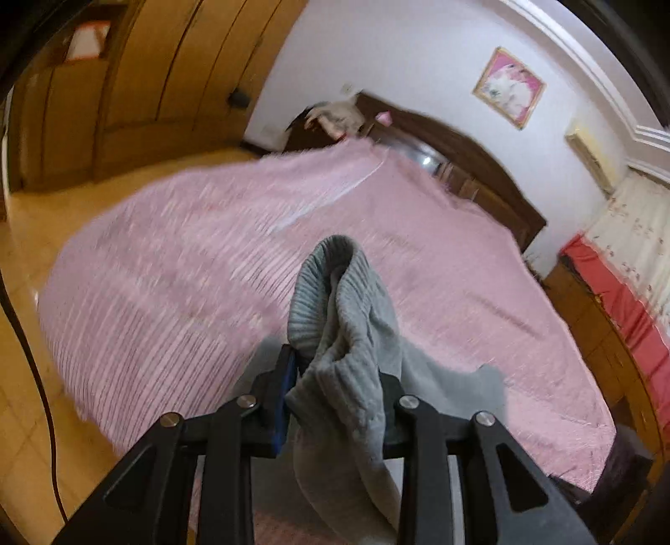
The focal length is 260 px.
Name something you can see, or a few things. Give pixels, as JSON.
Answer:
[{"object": "ribbed waistband", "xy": [318, 294]}]

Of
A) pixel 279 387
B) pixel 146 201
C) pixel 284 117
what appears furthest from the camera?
pixel 284 117

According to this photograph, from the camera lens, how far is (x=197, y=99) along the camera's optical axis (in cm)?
128.6

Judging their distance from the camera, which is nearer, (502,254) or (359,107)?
(502,254)

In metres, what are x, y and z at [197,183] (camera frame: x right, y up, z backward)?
(-0.176, 0.143, -0.306)

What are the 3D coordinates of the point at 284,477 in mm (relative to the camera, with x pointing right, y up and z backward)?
(-28, -139, -148)

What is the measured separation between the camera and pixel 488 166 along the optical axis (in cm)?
170.4

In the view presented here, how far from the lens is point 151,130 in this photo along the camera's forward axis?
3.687 feet

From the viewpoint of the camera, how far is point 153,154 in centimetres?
127.5

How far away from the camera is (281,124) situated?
2.047 meters

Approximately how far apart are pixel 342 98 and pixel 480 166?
1.336 metres

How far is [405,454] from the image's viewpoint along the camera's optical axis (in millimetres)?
62

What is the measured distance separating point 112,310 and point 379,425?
9.41 inches

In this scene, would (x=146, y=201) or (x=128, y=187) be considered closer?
(x=146, y=201)

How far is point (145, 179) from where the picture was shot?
1.208 m

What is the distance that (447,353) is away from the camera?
30.3 centimetres

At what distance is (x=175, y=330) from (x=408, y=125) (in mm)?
2237

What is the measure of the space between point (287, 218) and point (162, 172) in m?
1.548
